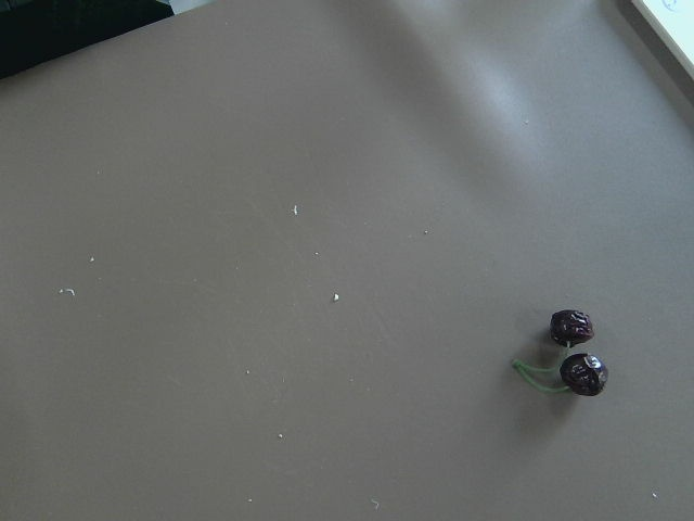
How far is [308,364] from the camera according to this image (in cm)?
33.4

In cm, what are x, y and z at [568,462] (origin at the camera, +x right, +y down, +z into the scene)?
(13.9, 12.6, 31.7)

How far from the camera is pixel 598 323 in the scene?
0.34 metres

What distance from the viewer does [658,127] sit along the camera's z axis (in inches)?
15.28

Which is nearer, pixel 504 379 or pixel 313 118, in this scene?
pixel 504 379

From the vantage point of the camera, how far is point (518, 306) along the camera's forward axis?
13.63 inches

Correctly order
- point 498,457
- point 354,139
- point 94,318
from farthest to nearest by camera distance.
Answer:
point 354,139 > point 94,318 > point 498,457

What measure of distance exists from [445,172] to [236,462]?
24.7cm

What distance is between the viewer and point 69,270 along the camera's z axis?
352mm

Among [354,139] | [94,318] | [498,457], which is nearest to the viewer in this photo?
[498,457]

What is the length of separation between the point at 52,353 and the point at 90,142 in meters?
0.16

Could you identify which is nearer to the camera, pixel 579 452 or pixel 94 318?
pixel 579 452

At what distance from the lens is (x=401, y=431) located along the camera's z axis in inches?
12.69

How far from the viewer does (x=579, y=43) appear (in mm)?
410

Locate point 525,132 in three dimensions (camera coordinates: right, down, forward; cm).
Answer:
(13.6, -10.0, 38.6)

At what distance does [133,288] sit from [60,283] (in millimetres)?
52

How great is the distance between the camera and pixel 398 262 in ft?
1.17

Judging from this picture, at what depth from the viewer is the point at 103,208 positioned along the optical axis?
36.5 centimetres

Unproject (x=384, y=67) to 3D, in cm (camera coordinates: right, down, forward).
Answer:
(2.9, -15.6, 40.2)

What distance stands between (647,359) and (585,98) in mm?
203

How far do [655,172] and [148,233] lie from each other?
0.38 metres

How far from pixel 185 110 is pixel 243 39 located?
0.08 m

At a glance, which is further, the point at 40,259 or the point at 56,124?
the point at 56,124
